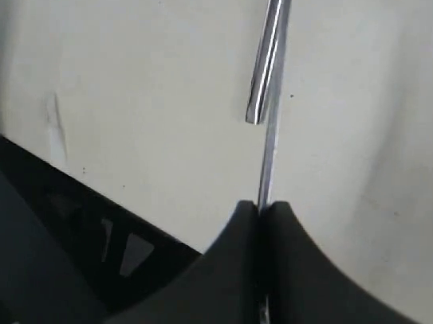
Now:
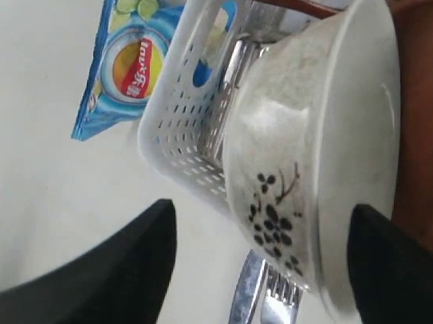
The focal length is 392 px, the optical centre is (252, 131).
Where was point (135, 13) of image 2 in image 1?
out of view
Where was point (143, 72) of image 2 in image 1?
out of view
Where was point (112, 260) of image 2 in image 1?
on the gripper
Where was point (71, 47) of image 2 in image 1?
out of view
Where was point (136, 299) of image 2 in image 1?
on the gripper
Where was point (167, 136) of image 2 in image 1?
out of view
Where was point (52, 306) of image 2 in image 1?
on the gripper
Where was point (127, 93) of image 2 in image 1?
out of view
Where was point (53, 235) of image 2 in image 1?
out of view
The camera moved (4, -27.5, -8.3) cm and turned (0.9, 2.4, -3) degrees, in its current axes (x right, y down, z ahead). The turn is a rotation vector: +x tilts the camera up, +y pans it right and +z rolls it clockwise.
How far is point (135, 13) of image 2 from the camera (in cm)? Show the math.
In image 1: out of view, so can't triangulate
Estimated depth ~ 25.6 cm
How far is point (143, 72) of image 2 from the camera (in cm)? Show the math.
In image 1: out of view, so can't triangulate
Estimated depth ~ 25.5 cm
